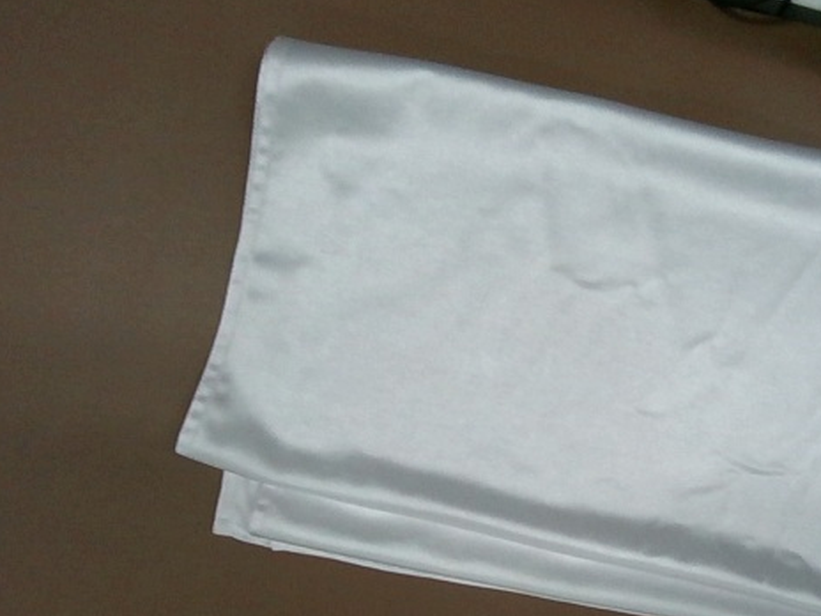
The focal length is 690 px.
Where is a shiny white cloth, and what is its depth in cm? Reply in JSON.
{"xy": [561, 346], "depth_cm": 50.1}
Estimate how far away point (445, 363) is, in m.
0.499
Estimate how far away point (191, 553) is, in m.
0.500
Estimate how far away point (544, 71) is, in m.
0.499
